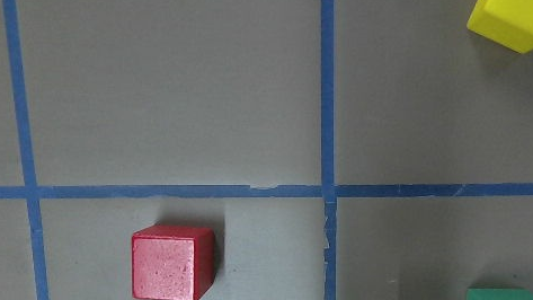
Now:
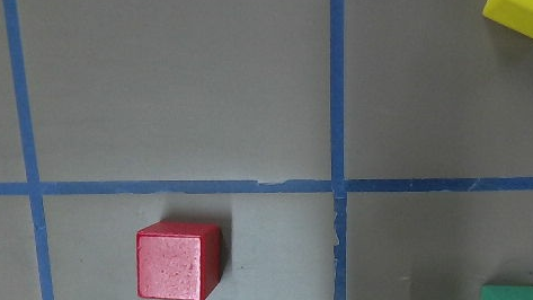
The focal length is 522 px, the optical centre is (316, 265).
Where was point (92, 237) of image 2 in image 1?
[88, 240]
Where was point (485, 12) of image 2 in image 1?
[468, 26]
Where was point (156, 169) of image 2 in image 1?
[151, 174]
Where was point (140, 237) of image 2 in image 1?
[135, 239]
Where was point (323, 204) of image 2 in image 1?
[314, 209]
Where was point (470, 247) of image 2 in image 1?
[456, 251]
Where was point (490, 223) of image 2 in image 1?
[475, 228]
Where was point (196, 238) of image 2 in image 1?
[190, 240]
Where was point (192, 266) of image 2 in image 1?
[185, 268]
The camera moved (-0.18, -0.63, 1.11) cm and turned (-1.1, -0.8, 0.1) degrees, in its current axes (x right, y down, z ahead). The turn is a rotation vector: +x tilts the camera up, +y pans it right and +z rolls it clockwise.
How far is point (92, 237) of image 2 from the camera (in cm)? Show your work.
In image 1: (88, 240)
Lens distortion: small
Corrected for the turn = (88, 240) rotated by (1.1, 0.8, -0.1) degrees = (96, 231)
Shift in y = 231 - 237 = -6 px, too small to triangulate
Depth by eye ≈ 41.8 cm
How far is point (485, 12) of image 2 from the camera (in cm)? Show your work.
In image 1: (468, 26)
Lens distortion: small
Corrected for the turn = (468, 26) rotated by (1.1, 0.8, -0.1) degrees = (477, 12)
Shift in x = 477 - 485 = -8 px, too small to triangulate
Depth by eye ≈ 36.8 cm
